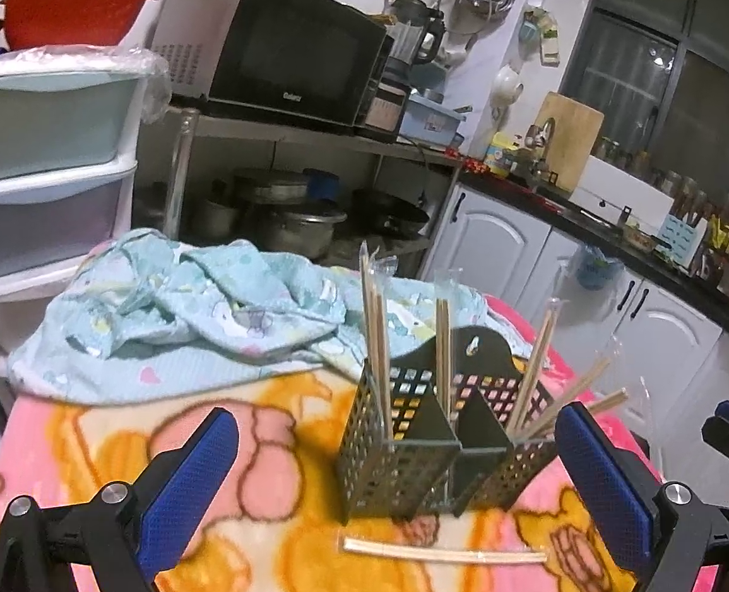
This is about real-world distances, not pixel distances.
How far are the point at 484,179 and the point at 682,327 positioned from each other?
0.98 m

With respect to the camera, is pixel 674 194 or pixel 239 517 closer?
pixel 239 517

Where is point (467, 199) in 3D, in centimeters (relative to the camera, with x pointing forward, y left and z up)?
(149.9, -40.9, 39.3)

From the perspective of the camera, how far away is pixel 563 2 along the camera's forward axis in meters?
1.45

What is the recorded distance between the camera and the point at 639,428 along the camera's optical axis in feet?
4.19

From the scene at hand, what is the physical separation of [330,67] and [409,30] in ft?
1.25

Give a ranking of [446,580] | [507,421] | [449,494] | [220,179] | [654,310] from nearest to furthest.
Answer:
[446,580], [449,494], [507,421], [220,179], [654,310]

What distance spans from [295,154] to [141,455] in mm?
1171

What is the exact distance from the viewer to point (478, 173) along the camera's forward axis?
1442 mm

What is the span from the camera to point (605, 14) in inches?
57.00

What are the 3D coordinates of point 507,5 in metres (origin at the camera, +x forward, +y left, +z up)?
(1.318, -0.615, 1.333)

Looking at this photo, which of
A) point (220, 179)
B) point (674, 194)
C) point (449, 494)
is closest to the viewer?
point (449, 494)

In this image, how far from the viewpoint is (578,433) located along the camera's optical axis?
9.3 cm

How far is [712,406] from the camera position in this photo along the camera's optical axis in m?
0.88

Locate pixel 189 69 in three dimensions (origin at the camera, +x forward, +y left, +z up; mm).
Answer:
(570, 325, 411)

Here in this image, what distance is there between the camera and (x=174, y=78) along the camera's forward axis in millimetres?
597

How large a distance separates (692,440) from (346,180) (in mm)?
1667

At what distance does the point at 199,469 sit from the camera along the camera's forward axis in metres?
0.09

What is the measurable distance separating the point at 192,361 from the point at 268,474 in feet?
0.50

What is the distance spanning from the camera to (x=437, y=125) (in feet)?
4.21

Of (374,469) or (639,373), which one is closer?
(374,469)

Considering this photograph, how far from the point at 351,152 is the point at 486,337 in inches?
53.23
